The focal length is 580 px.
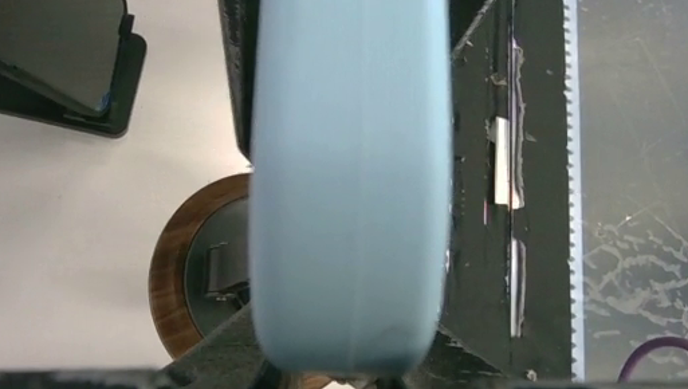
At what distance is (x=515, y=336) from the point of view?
422 mm

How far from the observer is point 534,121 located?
46.4cm

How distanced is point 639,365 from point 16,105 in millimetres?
477

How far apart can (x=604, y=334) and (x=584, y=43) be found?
0.797 feet

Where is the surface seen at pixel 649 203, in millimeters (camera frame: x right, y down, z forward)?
(257, 7, 487)

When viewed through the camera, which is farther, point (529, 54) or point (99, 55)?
point (529, 54)

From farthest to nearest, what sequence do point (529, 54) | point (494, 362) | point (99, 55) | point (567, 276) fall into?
point (529, 54), point (567, 276), point (494, 362), point (99, 55)

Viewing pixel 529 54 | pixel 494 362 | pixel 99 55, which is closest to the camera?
pixel 99 55

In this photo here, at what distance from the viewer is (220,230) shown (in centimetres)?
21.9

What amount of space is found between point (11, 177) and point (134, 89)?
8.9 cm

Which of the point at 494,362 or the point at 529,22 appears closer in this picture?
the point at 494,362

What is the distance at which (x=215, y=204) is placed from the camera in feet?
0.735

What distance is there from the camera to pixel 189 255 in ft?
0.707

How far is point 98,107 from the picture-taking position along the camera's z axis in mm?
325

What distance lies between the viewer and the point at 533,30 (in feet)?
1.581

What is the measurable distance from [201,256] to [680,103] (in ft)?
1.572

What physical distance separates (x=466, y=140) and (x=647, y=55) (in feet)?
0.692

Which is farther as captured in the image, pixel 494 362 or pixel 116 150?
pixel 494 362

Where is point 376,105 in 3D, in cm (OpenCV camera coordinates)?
(0.3, -0.8, 5.3)

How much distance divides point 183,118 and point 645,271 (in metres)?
0.380

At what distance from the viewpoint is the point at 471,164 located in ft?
1.448

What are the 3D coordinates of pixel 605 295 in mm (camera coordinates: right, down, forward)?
(205, 79, 455)

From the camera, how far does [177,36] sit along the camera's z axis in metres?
0.386
